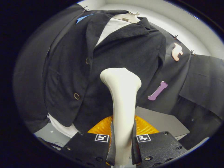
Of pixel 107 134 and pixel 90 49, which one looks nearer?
pixel 107 134

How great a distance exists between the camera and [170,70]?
643 millimetres

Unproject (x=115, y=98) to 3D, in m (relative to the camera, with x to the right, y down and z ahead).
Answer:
(0.005, 0.026, 0.118)

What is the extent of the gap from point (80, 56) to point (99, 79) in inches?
3.83

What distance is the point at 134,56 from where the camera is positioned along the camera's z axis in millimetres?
193

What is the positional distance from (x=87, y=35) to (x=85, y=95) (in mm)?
202

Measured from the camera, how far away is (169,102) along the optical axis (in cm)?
73.5

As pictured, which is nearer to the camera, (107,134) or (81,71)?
(107,134)

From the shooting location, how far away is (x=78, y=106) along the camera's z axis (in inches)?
7.69

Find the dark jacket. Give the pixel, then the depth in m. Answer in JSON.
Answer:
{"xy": [122, 53], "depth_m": 0.190}

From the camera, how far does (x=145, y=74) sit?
0.202m

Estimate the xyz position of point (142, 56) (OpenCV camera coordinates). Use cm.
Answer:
(8.5, -9.4, 19.5)

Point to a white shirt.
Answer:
[111,28]

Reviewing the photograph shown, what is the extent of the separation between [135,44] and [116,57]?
0.258 ft

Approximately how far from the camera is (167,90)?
71.9 cm

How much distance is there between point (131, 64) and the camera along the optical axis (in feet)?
0.640

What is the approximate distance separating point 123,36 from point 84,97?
22.7 cm

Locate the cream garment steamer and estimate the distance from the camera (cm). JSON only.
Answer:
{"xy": [121, 93], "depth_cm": 11.5}

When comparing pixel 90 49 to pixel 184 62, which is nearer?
pixel 90 49

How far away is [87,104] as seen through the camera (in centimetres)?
20.4
